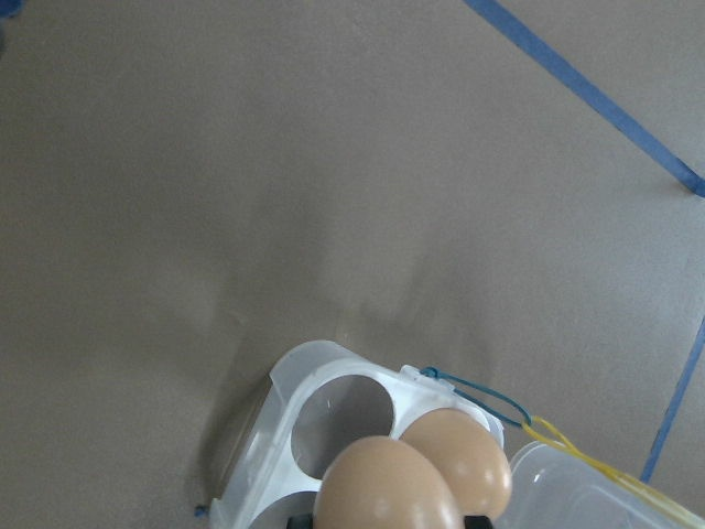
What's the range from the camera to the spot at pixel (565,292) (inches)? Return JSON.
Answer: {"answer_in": 11}
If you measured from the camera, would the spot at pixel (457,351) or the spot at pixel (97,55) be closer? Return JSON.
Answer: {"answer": "spot at pixel (97,55)"}
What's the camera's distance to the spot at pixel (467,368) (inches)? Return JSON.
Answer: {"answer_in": 10}
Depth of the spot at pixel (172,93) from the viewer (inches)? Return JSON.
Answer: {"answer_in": 7}
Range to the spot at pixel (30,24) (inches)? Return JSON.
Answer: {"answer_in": 6}
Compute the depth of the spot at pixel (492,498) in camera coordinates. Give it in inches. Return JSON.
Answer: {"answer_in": 7}
